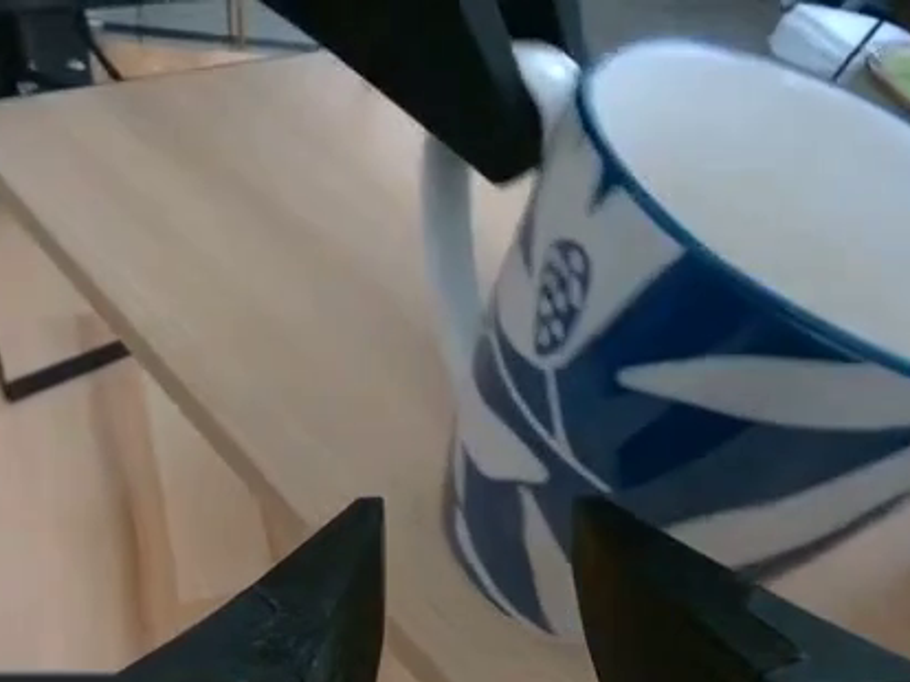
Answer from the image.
**How far is the handle displaced sideways from the gripper fingers?**
12mm right

**How far must the jaws travel forward to reach the level of the handle?**
about 43mm

**Based on the hand-eye camera, up or down to aim at the handle?**
up

